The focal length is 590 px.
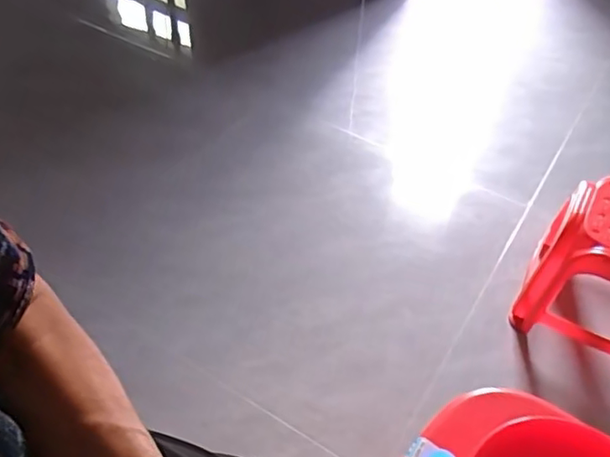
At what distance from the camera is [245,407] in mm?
1090

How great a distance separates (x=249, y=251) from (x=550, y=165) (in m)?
0.867

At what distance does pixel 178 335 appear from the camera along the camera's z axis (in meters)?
1.208

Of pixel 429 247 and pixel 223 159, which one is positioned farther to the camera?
pixel 223 159

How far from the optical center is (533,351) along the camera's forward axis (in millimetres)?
1220

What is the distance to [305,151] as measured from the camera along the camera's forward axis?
1.651 metres

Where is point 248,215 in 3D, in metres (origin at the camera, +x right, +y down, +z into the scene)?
(-0.141, -0.034, 1.490)

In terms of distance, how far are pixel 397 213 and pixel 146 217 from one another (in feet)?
2.089

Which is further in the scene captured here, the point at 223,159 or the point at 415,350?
the point at 223,159

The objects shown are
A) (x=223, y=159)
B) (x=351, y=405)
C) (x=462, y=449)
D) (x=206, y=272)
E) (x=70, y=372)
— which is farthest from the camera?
(x=223, y=159)

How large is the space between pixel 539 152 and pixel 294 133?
2.265ft

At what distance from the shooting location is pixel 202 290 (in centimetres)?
130.5

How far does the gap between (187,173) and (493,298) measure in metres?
0.875

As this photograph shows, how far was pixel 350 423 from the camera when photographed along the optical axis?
105.2 centimetres

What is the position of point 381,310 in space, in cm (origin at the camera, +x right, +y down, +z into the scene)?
(16.2, 17.4, 124.4)

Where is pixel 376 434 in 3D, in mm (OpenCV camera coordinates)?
(125, 363, 1033)

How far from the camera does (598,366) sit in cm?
114.5

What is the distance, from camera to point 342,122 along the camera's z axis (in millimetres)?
1727

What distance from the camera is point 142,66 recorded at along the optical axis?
204.9 centimetres

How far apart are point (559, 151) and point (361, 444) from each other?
1.039 metres

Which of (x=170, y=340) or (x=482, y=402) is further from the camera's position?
(x=170, y=340)

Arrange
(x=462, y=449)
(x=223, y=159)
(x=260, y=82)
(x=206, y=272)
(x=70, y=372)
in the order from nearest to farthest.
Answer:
1. (x=70, y=372)
2. (x=462, y=449)
3. (x=206, y=272)
4. (x=223, y=159)
5. (x=260, y=82)

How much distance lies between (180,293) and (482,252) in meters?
0.687
